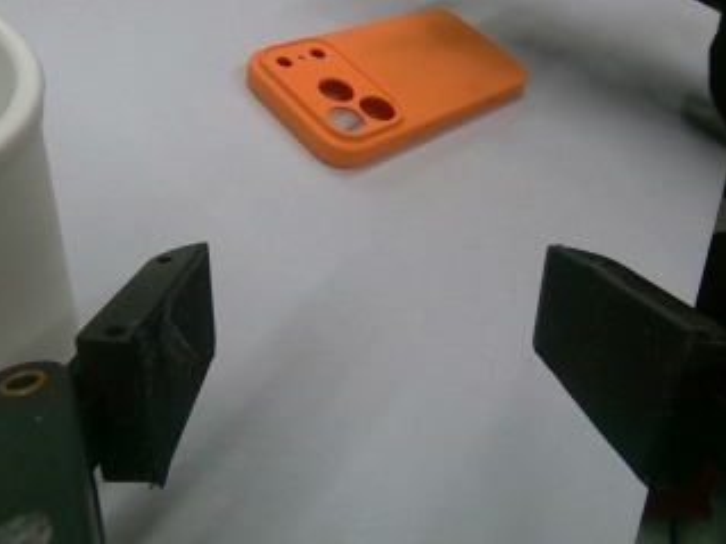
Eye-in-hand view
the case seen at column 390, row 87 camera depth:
23.8 centimeters.
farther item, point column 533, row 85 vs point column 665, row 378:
Point column 533, row 85.
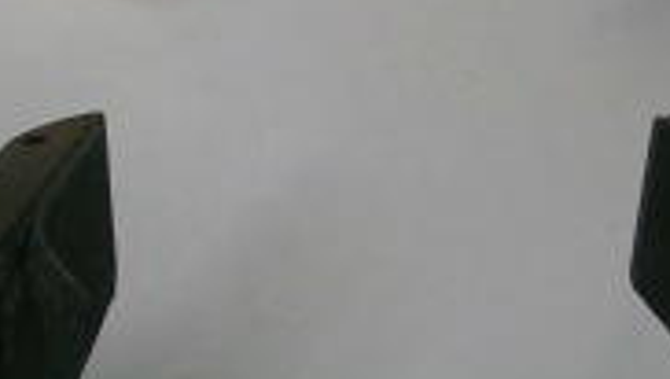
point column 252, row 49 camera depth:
20.4 centimeters.
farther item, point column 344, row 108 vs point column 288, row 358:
Point column 344, row 108.
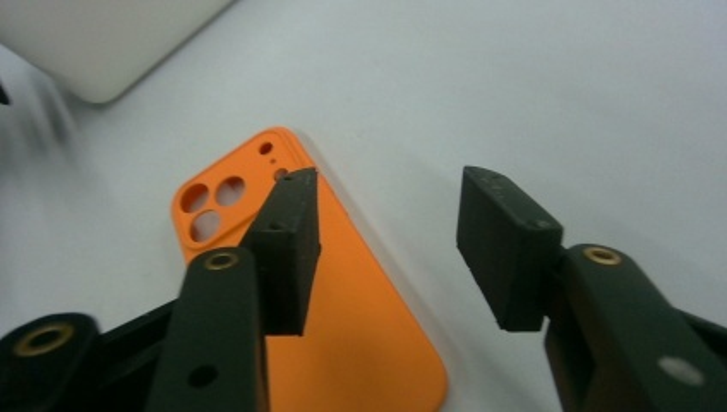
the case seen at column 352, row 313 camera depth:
13.8 centimeters.
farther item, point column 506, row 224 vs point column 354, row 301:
Point column 354, row 301.
